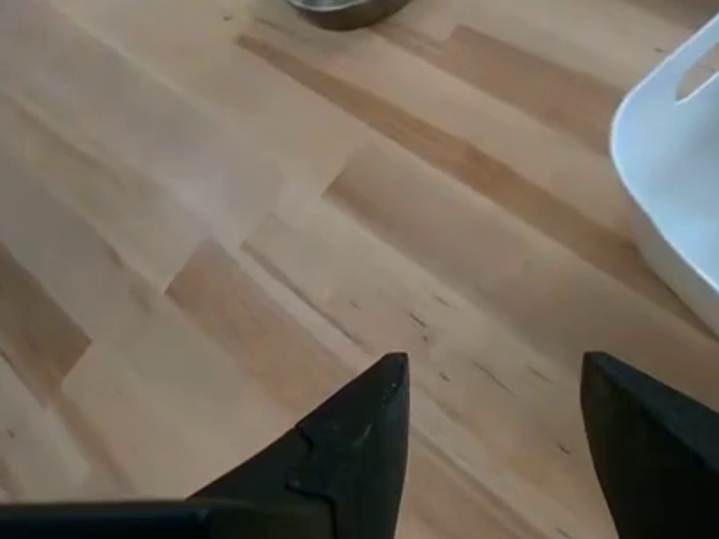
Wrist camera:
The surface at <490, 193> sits 26 cm from the camera.
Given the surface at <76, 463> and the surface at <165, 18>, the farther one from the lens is the surface at <165, 18>.
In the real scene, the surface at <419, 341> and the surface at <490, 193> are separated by 8 cm, point to point.
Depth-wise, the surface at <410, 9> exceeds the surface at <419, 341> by 5 cm.
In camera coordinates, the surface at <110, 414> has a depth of 31 cm.
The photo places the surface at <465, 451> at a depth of 24 cm.
